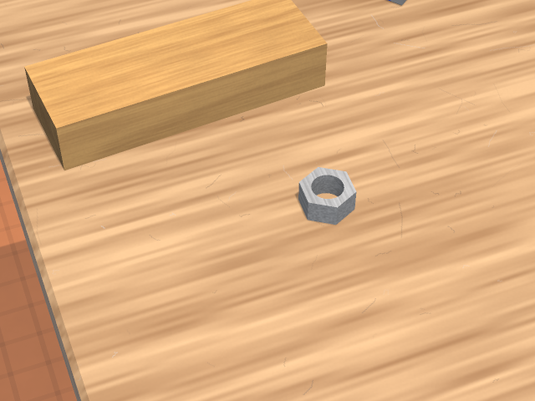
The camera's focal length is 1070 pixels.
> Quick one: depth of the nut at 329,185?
346 millimeters
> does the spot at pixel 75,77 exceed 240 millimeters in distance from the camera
yes
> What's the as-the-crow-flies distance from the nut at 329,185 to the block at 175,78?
63 millimeters
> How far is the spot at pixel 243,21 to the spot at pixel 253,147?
48 millimeters
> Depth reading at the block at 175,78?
357 millimeters
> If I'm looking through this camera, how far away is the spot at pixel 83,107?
347 millimeters
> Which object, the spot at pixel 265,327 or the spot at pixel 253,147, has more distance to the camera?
the spot at pixel 253,147
